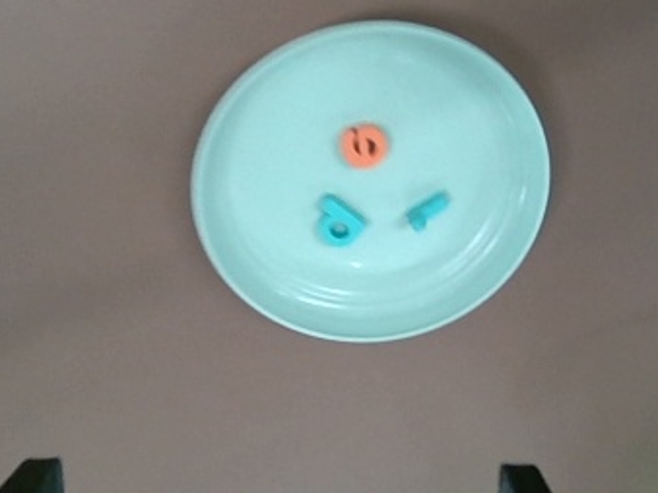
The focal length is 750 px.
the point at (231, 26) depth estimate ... 39 cm.
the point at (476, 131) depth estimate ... 42 cm.
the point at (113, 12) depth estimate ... 38 cm.
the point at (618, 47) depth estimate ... 40 cm.
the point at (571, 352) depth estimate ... 51 cm.
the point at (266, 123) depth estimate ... 41 cm.
